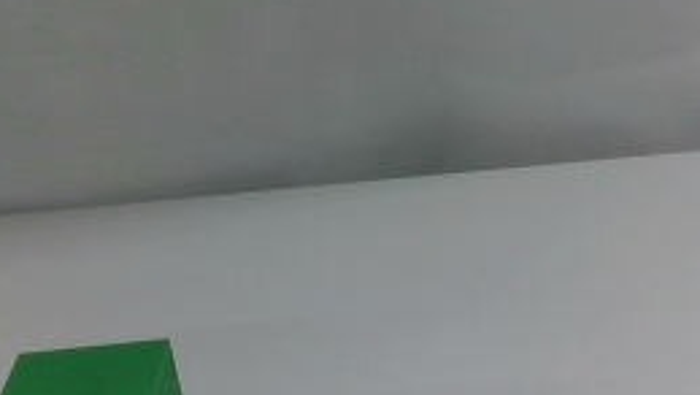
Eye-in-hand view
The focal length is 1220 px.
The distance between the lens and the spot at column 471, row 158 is 61 cm.
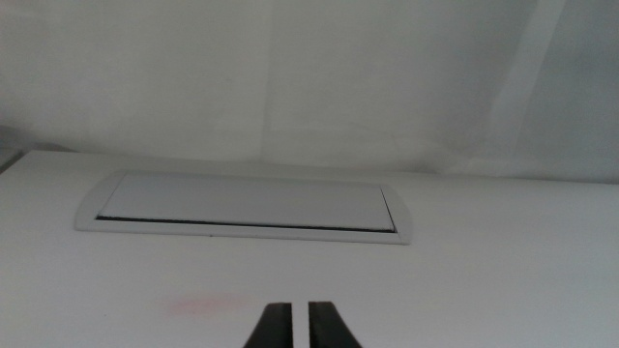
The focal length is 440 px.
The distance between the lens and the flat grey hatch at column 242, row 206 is 47 cm.
